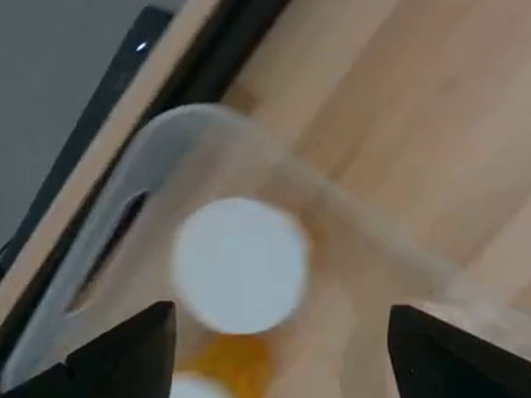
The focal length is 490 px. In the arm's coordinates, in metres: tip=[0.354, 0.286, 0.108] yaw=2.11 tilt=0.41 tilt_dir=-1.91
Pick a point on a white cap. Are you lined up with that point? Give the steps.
White cap: pixel (243, 265)
Where the gripper would land: (338, 280)
Error right in the picture ≈ -0.025 m
Error up in the picture ≈ 0.011 m
Picture right, in the arm's axes = (cos(yaw), sin(yaw)) = (cos(2.11), sin(2.11)) = (-0.513, 0.858)
Picture up, in the arm's axes = (-sin(yaw), cos(yaw)) = (-0.858, -0.513)
Move = error right × picture right + error up × picture up = -0.025 × (-0.513, 0.858) + 0.011 × (-0.858, -0.513) = (0.003, -0.027) m
Target = tip + move = (0.354, 0.286) + (0.003, -0.027) = (0.357, 0.259) m
Distance to move = √(0.003² + (-0.027)²) = 0.027 m
Lined up (within 0.02 m)? 0.027 ≥ 0.02, so no
